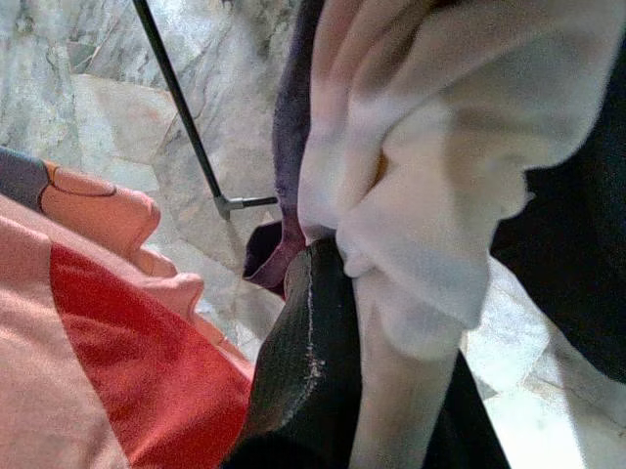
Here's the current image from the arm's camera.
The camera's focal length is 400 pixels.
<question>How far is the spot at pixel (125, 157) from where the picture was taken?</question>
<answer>About 88.5 centimeters</answer>
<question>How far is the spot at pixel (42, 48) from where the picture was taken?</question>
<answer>About 102.8 centimeters</answer>
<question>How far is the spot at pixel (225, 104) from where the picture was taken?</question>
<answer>About 89.1 centimeters</answer>
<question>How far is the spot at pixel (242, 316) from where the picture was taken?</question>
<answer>About 76.7 centimeters</answer>
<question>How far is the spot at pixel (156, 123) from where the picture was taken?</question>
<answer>About 90.2 centimeters</answer>
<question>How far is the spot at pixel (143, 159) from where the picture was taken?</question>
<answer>About 87.8 centimeters</answer>
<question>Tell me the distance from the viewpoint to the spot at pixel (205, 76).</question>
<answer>About 92.1 centimeters</answer>
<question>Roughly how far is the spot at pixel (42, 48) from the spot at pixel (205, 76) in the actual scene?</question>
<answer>About 48.6 centimeters</answer>
